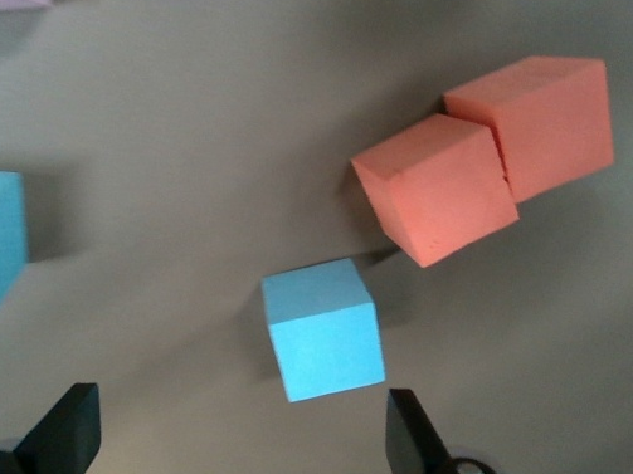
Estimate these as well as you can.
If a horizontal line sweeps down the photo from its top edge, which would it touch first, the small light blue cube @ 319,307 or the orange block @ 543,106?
The orange block
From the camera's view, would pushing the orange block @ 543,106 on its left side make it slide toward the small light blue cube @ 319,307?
No
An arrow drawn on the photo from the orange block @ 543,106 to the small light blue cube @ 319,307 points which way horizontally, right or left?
Left
